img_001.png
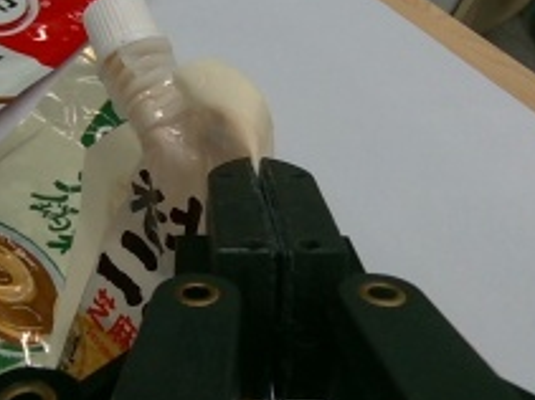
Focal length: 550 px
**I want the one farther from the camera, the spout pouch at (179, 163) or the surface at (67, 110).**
The surface at (67, 110).

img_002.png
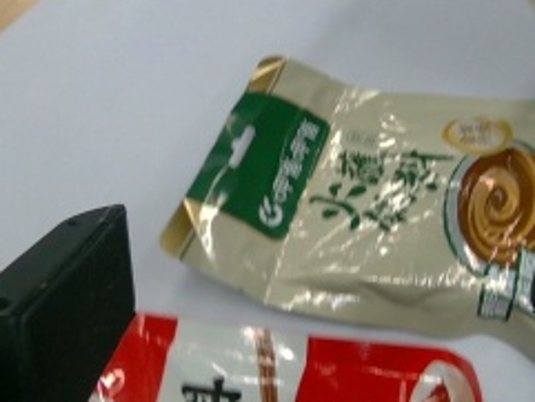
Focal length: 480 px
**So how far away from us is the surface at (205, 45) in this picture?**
30 cm.

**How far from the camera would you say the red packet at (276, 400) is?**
17 cm.

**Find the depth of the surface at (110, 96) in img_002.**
30 cm.

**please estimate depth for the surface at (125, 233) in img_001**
14 cm.

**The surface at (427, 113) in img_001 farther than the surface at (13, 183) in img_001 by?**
14 cm.

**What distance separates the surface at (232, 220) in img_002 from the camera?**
21 cm.

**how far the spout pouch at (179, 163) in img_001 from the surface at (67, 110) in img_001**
18 cm.

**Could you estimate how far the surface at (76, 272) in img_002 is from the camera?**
7 cm.

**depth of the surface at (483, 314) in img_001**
28 cm.

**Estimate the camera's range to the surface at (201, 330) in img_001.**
6 cm.

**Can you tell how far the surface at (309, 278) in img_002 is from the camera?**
20 cm.

